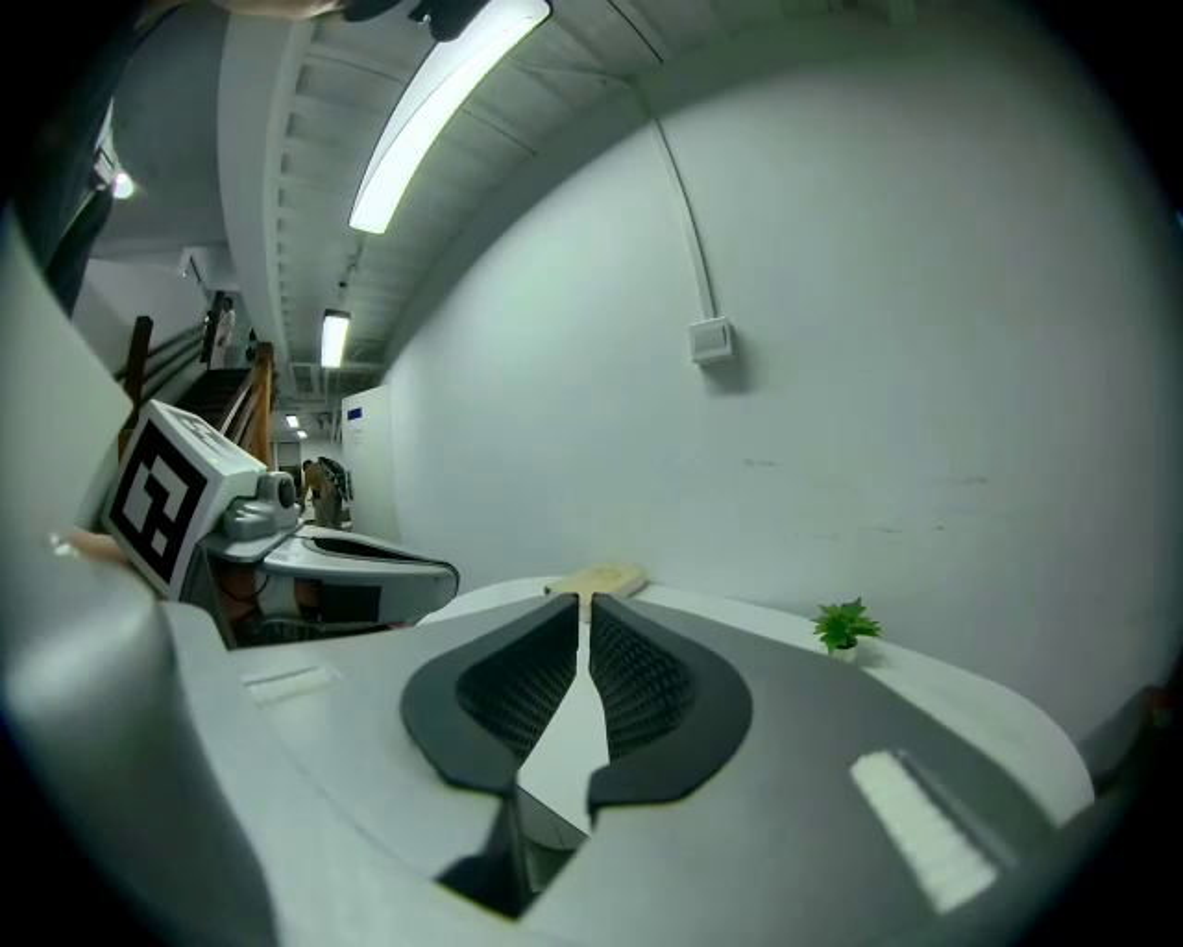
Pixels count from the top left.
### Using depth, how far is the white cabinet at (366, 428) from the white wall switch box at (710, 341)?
345.7 cm

